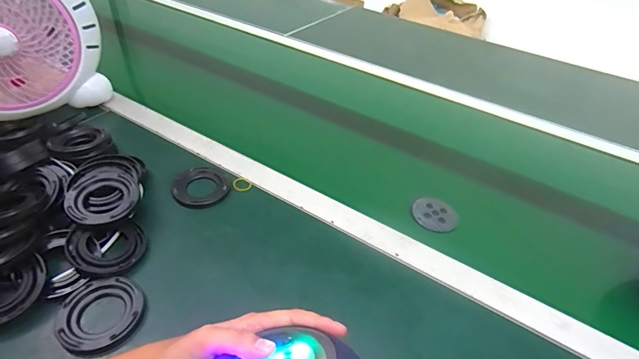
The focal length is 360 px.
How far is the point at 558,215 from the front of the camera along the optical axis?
551 mm

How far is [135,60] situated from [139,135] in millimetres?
459

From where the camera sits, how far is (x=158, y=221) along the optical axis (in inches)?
17.57

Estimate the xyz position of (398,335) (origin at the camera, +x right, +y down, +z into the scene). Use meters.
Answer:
(0.079, 0.156, 0.364)

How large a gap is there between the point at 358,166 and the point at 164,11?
675 millimetres

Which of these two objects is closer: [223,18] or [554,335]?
[554,335]

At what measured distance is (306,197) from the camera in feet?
1.663

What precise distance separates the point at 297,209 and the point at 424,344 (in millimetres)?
221

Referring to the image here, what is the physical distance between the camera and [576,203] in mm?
535

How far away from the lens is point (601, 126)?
2.571 feet

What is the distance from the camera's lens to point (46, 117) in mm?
568

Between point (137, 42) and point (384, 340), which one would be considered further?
point (137, 42)

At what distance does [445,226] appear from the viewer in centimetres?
49.0

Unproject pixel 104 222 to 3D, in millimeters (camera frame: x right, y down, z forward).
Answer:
(-238, 47, 404)

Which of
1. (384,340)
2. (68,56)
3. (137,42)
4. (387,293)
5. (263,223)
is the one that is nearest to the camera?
(384,340)

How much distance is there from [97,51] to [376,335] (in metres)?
0.579

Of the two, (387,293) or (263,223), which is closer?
(387,293)

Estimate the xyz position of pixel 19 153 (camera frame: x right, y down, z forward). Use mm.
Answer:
(-354, -31, 431)

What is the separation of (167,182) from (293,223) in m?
0.188

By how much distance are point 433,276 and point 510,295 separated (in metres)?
0.086

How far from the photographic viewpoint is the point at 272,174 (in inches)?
21.08

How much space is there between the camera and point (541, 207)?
1.857 ft

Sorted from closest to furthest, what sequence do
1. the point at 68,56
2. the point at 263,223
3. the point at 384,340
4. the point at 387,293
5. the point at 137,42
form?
1. the point at 384,340
2. the point at 387,293
3. the point at 263,223
4. the point at 68,56
5. the point at 137,42
